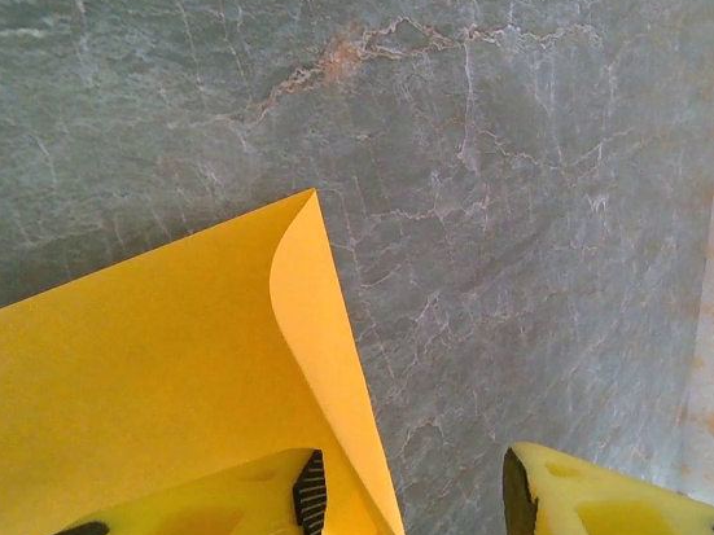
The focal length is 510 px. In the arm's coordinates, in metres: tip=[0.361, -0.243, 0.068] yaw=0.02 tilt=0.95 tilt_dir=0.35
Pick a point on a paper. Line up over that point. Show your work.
Paper: at (200, 358)
Where the gripper would land: (263, 409)
Error right in the picture ≈ -0.013 m
Error up in the picture ≈ 0.015 m
Picture right, in the arm's axes = (cos(yaw), sin(yaw)) = (cos(0.02), sin(0.02)) = (1.000, 0.020)
Picture up, in the arm's axes = (-sin(yaw), cos(yaw)) = (-0.020, 1.000)
Move = error right × picture right + error up × picture up = -0.013 × (1.000, 0.020) + 0.015 × (-0.020, 1.000) = (-0.013, 0.015) m
Goal = tip + move = (0.361, -0.243) + (-0.013, 0.015) = (0.348, -0.228) m
Length of the move = √((-0.013)² + 0.015²) = 0.01985 m
Lined up to begin with (within 0.02 m)? 0.01985 < 0.02, so yes
